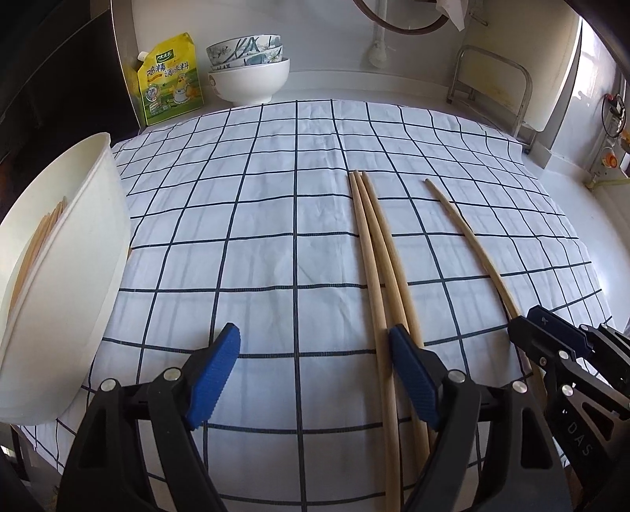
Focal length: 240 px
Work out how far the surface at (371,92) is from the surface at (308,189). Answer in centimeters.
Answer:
36.7 cm.
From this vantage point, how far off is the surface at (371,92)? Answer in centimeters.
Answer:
38.4 cm.
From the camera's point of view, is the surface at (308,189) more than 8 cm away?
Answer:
Yes.
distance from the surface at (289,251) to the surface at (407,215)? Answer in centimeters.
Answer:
9.3 cm.
